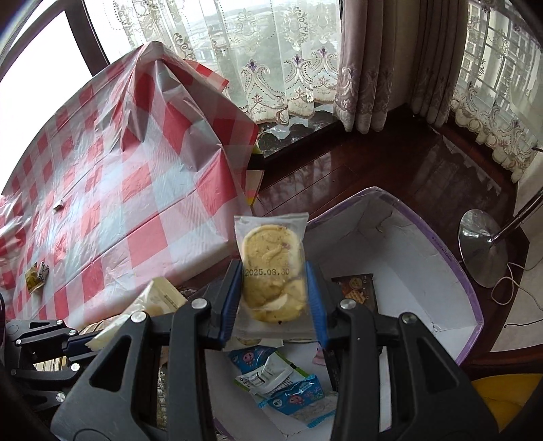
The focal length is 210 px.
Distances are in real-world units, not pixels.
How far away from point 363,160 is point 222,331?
1.145m

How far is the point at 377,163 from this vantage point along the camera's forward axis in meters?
1.036

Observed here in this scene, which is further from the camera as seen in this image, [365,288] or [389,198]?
[365,288]

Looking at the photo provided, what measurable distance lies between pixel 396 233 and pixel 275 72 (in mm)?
852

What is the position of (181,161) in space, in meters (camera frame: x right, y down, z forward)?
(-0.123, -0.065, 0.249)

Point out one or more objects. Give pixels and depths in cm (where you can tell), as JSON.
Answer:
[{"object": "yellow cookie", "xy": [271, 267], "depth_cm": 11.1}, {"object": "small wrapper", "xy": [58, 204]}]

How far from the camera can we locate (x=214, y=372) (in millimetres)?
196

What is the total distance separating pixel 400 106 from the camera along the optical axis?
113.6cm

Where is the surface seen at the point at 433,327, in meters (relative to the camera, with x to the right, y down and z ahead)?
(0.247, 0.182, 0.217)

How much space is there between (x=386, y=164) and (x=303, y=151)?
0.475 m

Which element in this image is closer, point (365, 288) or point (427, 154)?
point (365, 288)

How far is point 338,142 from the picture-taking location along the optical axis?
113.0 centimetres

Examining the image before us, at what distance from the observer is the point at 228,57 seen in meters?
0.587

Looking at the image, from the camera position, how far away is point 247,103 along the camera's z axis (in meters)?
0.871

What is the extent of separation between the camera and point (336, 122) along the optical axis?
103.4cm

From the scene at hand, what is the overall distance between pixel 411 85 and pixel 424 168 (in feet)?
1.899

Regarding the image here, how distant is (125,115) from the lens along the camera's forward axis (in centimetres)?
28.3

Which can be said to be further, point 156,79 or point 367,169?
point 367,169
